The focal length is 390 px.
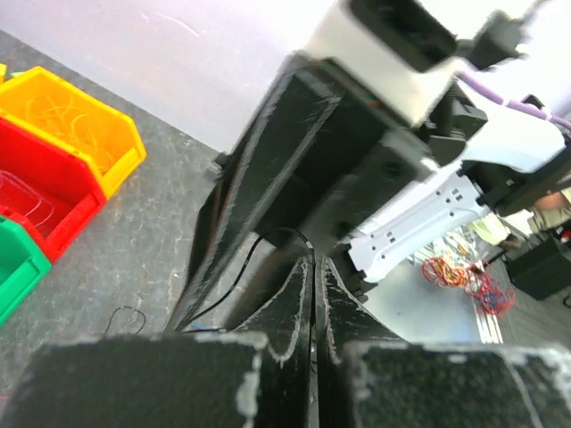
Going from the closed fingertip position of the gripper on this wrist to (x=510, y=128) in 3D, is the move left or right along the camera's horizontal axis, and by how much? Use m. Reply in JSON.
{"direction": "right", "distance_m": 0.198}

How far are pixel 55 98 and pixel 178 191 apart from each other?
0.720ft

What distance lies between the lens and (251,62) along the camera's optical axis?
28.11 inches

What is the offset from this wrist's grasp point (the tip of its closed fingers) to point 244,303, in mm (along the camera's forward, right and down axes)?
(28, -29, 21)

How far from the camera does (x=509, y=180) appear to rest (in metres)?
0.450

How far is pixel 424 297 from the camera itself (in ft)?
2.794

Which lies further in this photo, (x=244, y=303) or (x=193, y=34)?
(x=193, y=34)

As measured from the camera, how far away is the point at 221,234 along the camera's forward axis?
15.9 centimetres

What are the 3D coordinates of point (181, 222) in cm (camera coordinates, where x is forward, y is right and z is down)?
(63.9, -16.6, 1.4)

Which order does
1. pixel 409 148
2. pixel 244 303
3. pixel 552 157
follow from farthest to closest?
1. pixel 552 157
2. pixel 244 303
3. pixel 409 148

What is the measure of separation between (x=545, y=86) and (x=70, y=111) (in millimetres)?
807

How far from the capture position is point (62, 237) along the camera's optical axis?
481 millimetres

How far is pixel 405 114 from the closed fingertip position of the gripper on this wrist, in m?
0.073

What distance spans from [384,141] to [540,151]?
336 mm

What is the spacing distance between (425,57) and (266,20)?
0.587 meters

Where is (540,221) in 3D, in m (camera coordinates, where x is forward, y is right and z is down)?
(1.498, 1.056, 0.031)

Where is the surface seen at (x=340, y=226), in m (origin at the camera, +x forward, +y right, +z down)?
(0.166, 0.024, 0.006)

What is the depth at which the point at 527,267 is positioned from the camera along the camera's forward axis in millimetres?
2934

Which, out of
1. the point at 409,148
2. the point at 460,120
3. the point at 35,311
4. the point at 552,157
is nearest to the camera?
the point at 409,148

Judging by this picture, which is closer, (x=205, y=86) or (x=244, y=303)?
(x=244, y=303)

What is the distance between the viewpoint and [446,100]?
26.2 centimetres

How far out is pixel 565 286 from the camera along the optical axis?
2.947 meters

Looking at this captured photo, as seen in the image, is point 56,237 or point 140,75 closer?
point 56,237

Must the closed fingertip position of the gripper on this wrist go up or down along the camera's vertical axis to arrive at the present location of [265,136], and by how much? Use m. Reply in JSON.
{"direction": "up", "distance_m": 0.050}

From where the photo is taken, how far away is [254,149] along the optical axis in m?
0.153

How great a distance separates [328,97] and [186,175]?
0.597 metres

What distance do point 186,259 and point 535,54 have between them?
2.248 ft
